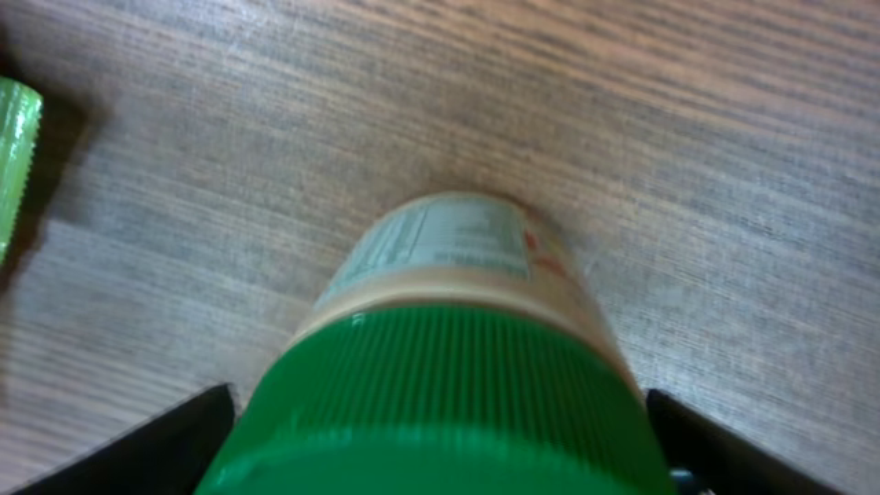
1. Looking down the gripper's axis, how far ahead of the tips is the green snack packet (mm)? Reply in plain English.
Around 37 mm forward.
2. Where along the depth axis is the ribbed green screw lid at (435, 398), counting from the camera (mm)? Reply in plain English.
I'd estimate 49 mm.
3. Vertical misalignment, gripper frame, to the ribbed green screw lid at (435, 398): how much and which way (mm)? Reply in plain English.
35 mm up.
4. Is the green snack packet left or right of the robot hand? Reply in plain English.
The green snack packet? left.
